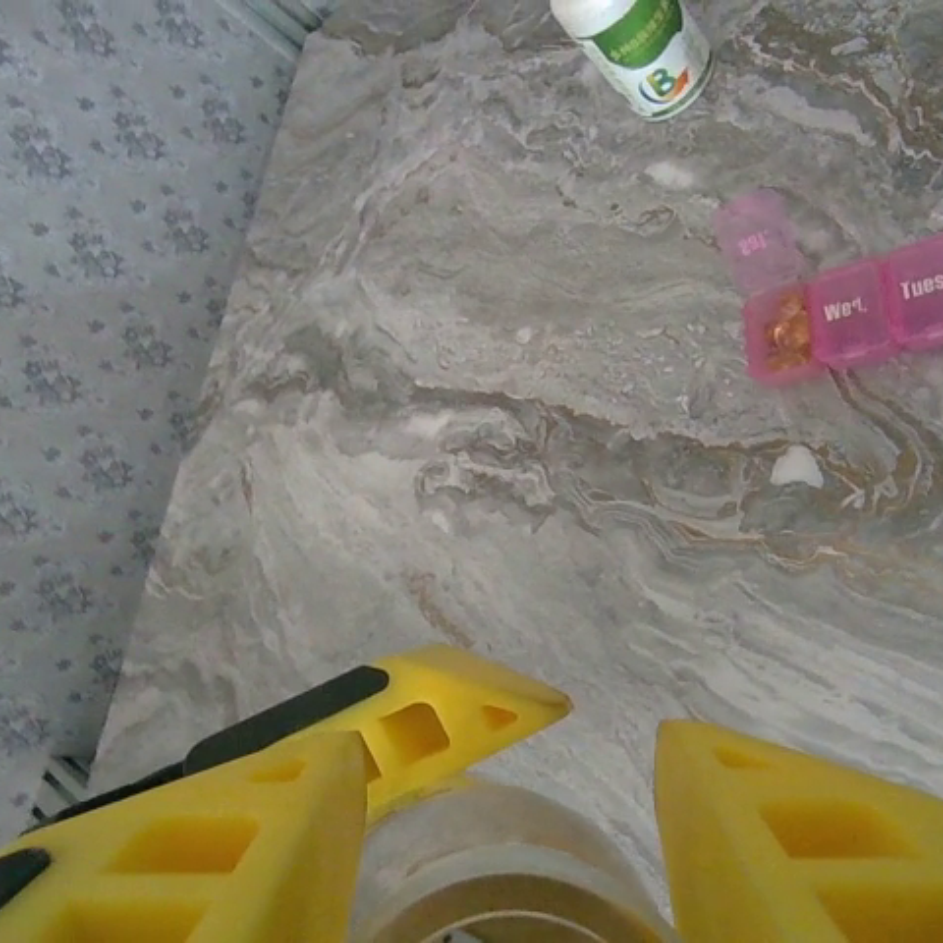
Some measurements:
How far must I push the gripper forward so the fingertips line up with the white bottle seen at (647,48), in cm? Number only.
35.3

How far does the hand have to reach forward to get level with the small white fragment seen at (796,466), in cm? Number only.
21.8

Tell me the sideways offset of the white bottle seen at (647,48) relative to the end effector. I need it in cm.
right 7.2

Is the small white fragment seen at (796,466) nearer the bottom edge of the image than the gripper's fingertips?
no

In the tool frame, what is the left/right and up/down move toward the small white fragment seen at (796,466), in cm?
right 12.3; down 6.1

